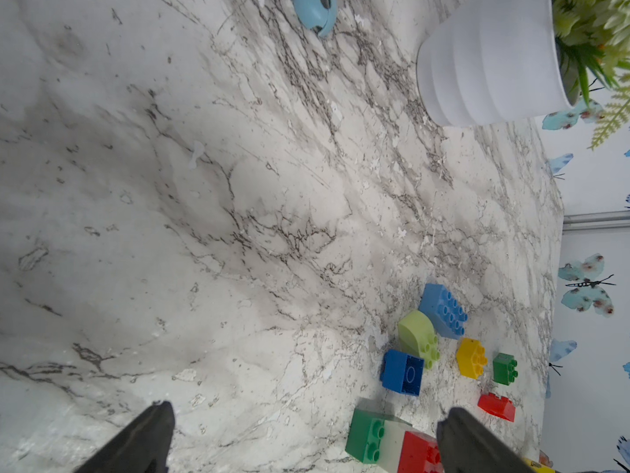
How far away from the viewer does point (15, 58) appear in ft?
0.394

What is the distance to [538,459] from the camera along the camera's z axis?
598 mm

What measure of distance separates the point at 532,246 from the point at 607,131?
15.30 inches

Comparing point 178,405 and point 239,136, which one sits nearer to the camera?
point 178,405

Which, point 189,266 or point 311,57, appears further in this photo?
point 311,57

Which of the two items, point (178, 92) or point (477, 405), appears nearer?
point (178, 92)

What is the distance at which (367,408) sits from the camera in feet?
0.847

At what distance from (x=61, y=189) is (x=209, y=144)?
0.075 meters

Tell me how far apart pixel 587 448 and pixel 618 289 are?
1.123 feet

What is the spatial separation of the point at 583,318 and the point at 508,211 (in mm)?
439

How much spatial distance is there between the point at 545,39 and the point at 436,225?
0.568 ft

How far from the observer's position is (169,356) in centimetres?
15.4

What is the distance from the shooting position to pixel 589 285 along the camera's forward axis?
75.3cm

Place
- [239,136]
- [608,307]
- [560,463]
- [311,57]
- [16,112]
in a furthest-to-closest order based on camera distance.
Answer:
[608,307] → [560,463] → [311,57] → [239,136] → [16,112]

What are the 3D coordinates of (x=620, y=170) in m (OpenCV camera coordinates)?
(0.662, -0.133, 0.678)

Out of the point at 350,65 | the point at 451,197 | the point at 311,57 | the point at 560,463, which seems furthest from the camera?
the point at 560,463

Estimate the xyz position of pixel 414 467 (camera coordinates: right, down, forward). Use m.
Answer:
(0.072, 0.158, 0.212)

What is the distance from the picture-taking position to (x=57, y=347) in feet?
0.406

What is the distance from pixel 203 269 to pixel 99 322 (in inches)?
2.13

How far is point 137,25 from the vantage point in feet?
0.495

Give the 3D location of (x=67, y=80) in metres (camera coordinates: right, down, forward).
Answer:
(-0.111, -0.065, 0.131)

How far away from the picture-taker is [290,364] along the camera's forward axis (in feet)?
0.673

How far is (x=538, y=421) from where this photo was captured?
60.9cm
